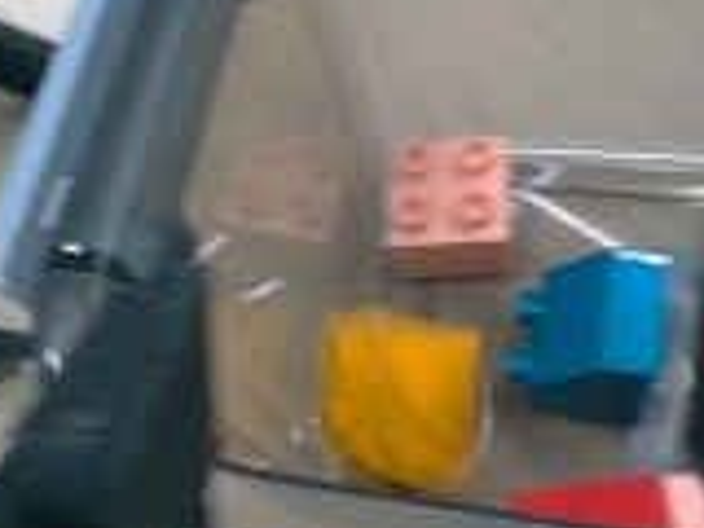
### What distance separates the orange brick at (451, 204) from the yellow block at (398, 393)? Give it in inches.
About 2.3in

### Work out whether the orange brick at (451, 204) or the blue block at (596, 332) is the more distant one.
The orange brick

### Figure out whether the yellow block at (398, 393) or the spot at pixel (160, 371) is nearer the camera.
The spot at pixel (160, 371)

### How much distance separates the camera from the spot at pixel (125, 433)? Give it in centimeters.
About 7.3cm

